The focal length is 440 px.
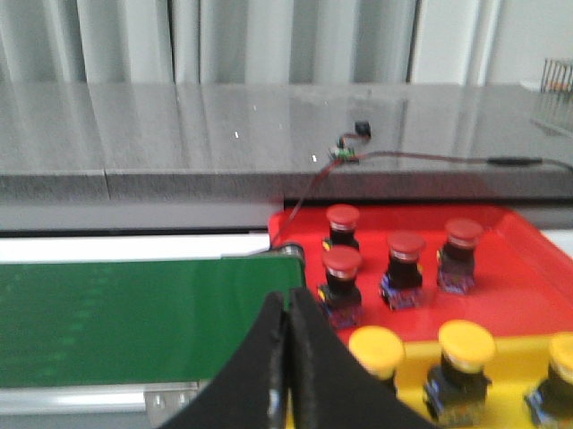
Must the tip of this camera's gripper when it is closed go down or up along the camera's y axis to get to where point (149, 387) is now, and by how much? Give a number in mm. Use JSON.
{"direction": "down", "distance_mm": 84}

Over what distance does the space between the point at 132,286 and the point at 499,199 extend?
47.1 centimetres

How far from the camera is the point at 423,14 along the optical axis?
43.12 inches

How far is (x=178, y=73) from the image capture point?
1.11m

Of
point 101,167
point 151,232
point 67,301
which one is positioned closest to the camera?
point 67,301

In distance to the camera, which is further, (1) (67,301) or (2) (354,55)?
(2) (354,55)

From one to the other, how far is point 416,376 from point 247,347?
1.034 ft

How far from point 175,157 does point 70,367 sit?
13.43 inches

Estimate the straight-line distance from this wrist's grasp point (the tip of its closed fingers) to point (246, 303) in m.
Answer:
0.24

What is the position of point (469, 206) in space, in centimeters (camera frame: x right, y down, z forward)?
(24.7, 0.2, 59.0)

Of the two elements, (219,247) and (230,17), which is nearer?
(219,247)

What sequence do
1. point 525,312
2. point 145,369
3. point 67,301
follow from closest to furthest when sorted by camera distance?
point 145,369 < point 67,301 < point 525,312

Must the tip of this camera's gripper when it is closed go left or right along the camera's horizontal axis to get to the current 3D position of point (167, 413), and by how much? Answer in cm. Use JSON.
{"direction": "left", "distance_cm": 7.8}

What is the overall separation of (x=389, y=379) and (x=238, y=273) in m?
0.15

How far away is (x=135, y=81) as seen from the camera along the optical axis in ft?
3.69

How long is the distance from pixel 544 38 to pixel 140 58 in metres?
1.02

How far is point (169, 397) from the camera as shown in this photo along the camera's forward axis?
0.922ft

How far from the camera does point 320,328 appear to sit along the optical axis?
9.0 cm

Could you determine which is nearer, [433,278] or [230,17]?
[433,278]

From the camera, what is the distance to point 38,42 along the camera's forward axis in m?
1.10

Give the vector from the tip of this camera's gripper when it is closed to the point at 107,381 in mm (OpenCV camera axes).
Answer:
(-115, 81, 167)

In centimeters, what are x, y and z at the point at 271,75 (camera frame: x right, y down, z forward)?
(-3.2, -33.7, 115.4)

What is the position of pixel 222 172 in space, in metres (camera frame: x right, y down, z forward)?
(-0.076, -0.039, 0.545)

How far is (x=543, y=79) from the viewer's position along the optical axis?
1086 mm

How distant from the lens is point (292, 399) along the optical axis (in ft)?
0.29

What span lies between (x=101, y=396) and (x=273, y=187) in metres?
0.33

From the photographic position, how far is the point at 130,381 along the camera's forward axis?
0.28 m
